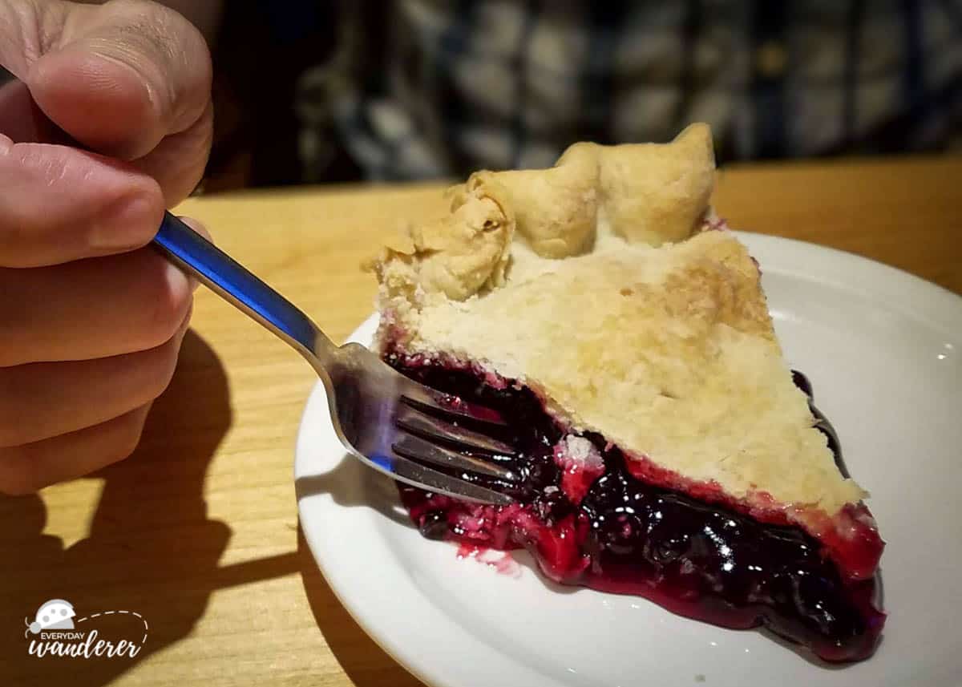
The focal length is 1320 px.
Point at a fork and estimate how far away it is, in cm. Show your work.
Position in the image: (365, 389)
Opposite edges: (159, 230), (509, 501)
Span in pixels = sqrt((509 - 159)**2 + (501 - 230)**2) = 443 px
Physical span ~ 8.8 cm
Depth = focal length * physical span / span in pixels = 1320 * 8.8 / 443 = 26.2 cm
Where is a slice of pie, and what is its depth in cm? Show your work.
Position in the image: (635, 394)
Opposite edges: (462, 187), (846, 656)
Span in pixels = sqrt((846 - 462)**2 + (656 - 187)**2) = 606 px
Physical span ~ 12.4 cm
Depth = focal length * physical span / span in pixels = 1320 * 12.4 / 606 = 27.0 cm
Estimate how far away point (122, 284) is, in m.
0.247
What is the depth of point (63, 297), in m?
0.244
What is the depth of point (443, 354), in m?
0.278
